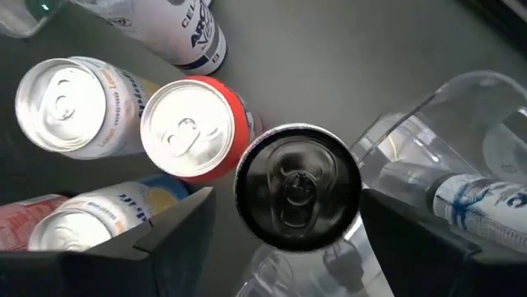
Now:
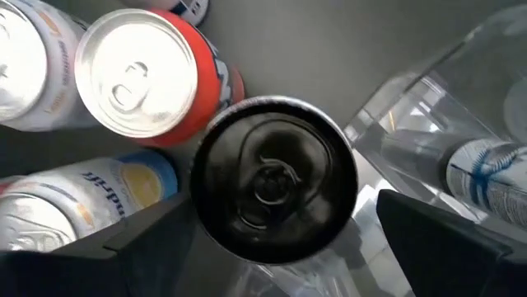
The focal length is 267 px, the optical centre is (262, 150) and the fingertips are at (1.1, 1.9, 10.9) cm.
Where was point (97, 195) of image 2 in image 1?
[130, 214]
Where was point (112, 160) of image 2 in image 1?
[139, 184]
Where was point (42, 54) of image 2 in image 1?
[103, 102]
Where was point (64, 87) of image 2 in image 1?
[115, 126]
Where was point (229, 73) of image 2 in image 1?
[253, 118]
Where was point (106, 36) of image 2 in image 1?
[163, 99]
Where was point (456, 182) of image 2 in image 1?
[441, 211]
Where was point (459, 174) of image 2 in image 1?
[443, 204]
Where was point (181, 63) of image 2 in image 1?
[221, 117]
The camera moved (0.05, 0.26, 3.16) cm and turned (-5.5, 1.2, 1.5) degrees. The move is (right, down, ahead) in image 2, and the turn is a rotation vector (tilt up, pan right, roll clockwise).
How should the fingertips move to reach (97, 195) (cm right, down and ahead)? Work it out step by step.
Match in image 1: (130, 214)
Lens distortion: small
Corrected for the turn = (130, 214) rotated by (5.5, -1.2, -1.5) degrees = (127, 191)
Parallax in x = 127 - 97 = 30 px
Pixels from centre = 127 - 262 = -135 px
Depth = (focal length * move right - pixels from centre * move ahead) / parallax = (267 * 0.05 - (-135) * 3.16) / 30 = (13.35 - (-426.6)) / 30 = 439.95 / 30 = 14.7 cm
Right of the camera = (x - centre x) * depth / focal length = (97 - 262) * 14.7 / 267 = -9.1 cm
Down from the camera = (y - centre y) * depth / focal length = (195 - 150) * 14.7 / 267 = 2.5 cm
From the fingertips = (right, down, depth) - fingertips = (-9.1, 2.5, 14.7) - (1.1, 1.9, 10.9) = (-10.2, 0.6, 3.8) cm
Between the fingers? no
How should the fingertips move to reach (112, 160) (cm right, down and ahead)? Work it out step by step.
Match in image 1: (139, 184)
Lens distortion: small
Corrected for the turn = (139, 184) rotated by (5.5, -1.2, -1.5) degrees = (134, 162)
Parallax in x = 134 - 112 = 22 px
Pixels from centre = 134 - 262 = -128 px
Depth = (focal length * move right - pixels from centre * move ahead) / parallax = (267 * 0.05 - (-128) * 3.16) / 22 = (13.35 - (-404.48)) / 22 = 417.83 / 22 = 19.0 cm
Right of the camera = (x - centre x) * depth / focal length = (112 - 262) * 19.0 / 267 = -10.7 cm
Down from the camera = (y - centre y) * depth / focal length = (160 - 150) * 19.0 / 267 = 0.7 cm
From the fingertips = (right, down, depth) - fingertips = (-10.7, 0.7, 19.0) - (1.1, 1.9, 10.9) = (-11.8, -1.2, 8.1) cm
Between the fingers? no
